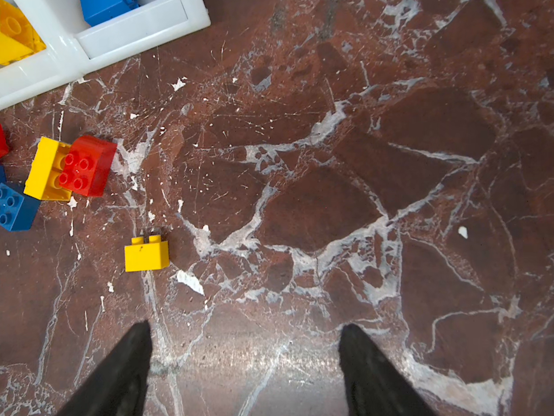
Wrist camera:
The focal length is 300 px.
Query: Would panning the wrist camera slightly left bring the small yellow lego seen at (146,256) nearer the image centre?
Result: Yes
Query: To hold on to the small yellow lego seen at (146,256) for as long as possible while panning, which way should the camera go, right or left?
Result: Left
